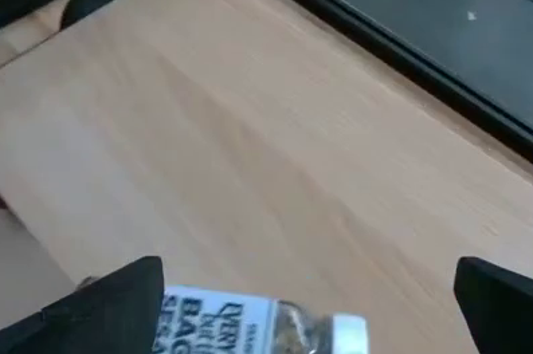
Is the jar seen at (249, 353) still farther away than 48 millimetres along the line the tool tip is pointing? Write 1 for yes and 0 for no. 0
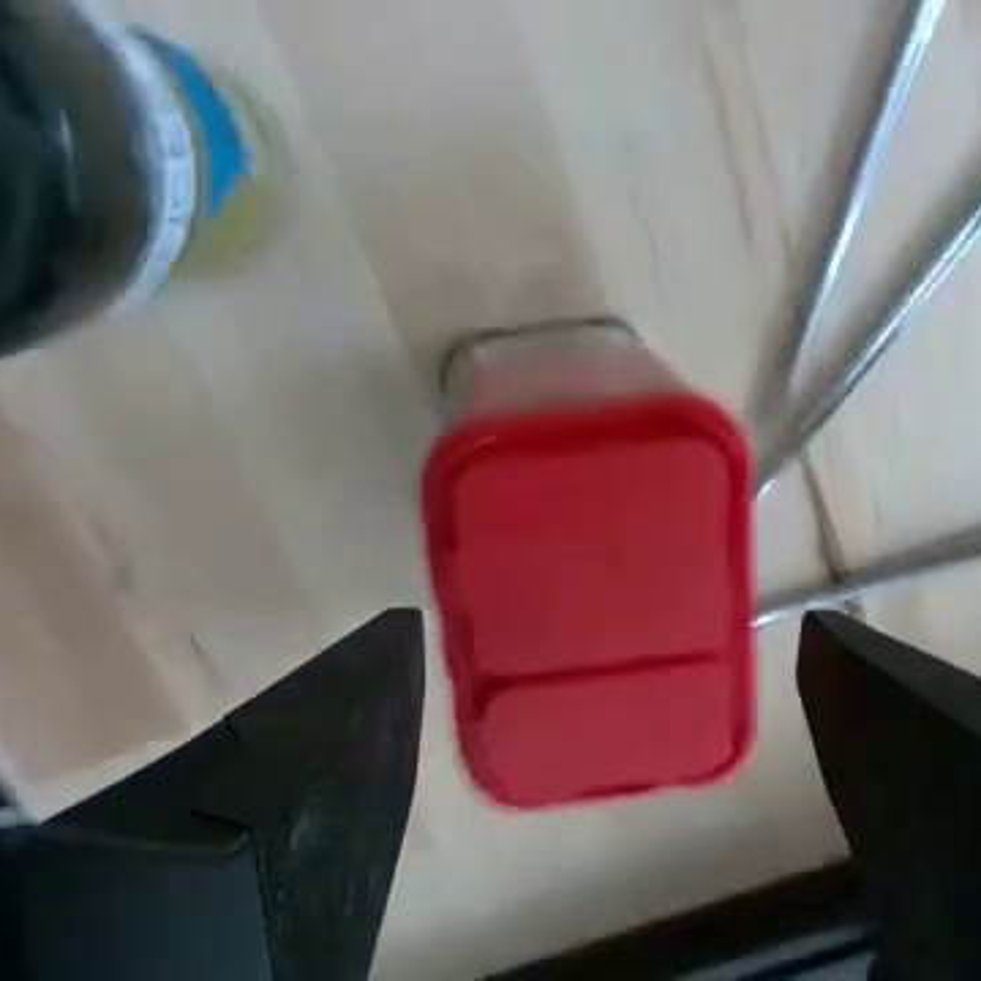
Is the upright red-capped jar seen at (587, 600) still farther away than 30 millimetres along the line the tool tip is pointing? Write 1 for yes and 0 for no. 0
